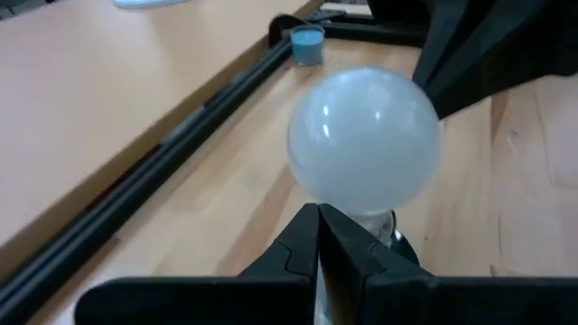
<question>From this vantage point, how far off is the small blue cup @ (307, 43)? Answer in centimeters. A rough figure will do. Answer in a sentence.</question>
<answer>Along the camera's viewing axis, the small blue cup @ (307, 43) is 43 centimetres out.</answer>
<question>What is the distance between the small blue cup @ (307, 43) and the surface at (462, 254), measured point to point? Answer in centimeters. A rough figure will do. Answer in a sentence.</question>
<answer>A string stretched from the small blue cup @ (307, 43) to the surface at (462, 254) would measure 34 centimetres.</answer>
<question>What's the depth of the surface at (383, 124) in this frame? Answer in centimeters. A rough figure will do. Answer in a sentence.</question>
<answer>The surface at (383, 124) sits 11 centimetres from the camera.</answer>
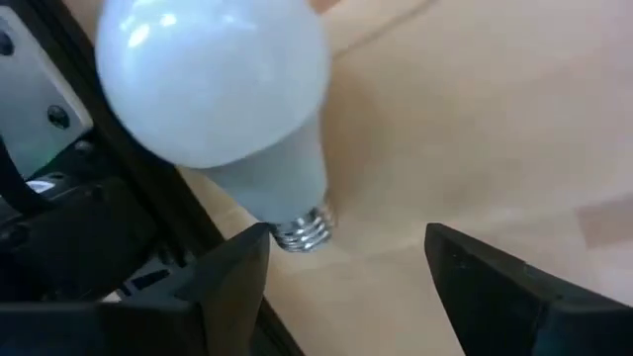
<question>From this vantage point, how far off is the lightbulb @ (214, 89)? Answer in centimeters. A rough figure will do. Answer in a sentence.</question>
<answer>Along the camera's viewing axis, the lightbulb @ (214, 89) is 6 centimetres out.</answer>
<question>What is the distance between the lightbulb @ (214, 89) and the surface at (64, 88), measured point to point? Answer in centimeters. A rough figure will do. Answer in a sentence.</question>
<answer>A string stretched from the lightbulb @ (214, 89) to the surface at (64, 88) would measure 10 centimetres.</answer>
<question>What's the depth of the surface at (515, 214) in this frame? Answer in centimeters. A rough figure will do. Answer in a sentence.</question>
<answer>The surface at (515, 214) sits 11 centimetres from the camera.</answer>
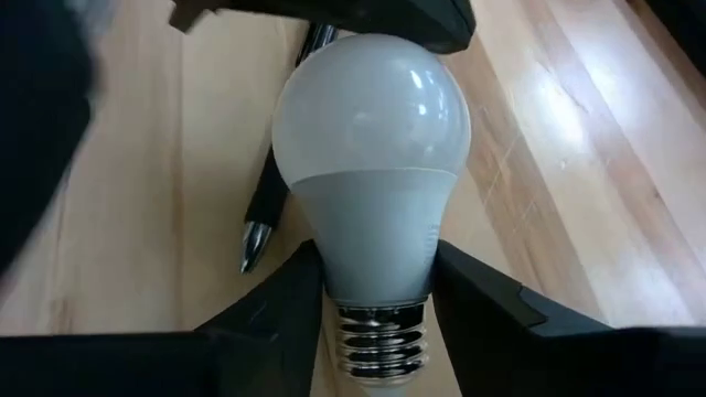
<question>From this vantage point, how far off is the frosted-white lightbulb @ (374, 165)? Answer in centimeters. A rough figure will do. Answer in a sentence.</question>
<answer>Along the camera's viewing axis, the frosted-white lightbulb @ (374, 165) is 8 centimetres out.</answer>
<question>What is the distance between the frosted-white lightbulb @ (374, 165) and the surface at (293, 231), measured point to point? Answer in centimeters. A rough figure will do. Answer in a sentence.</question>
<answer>A string stretched from the frosted-white lightbulb @ (374, 165) to the surface at (293, 231) would measure 5 centimetres.</answer>
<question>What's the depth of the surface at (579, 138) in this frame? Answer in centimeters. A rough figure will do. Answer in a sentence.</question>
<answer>The surface at (579, 138) sits 14 centimetres from the camera.</answer>
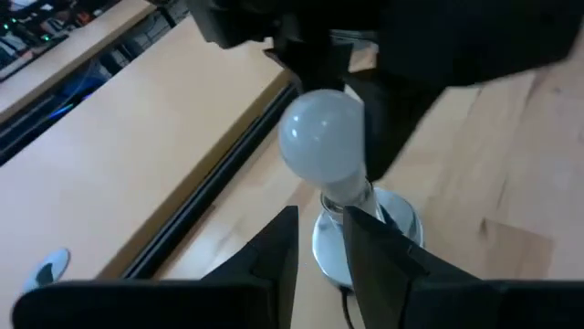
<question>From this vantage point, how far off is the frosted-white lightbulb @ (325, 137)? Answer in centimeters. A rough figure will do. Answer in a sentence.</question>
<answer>Along the camera's viewing axis, the frosted-white lightbulb @ (325, 137) is 16 centimetres out.</answer>
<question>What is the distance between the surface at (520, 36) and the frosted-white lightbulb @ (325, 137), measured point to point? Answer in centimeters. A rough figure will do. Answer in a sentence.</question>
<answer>A string stretched from the surface at (520, 36) to the frosted-white lightbulb @ (325, 137) would measure 9 centimetres.</answer>
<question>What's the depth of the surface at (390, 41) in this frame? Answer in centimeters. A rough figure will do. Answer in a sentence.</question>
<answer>The surface at (390, 41) sits 10 centimetres from the camera.</answer>
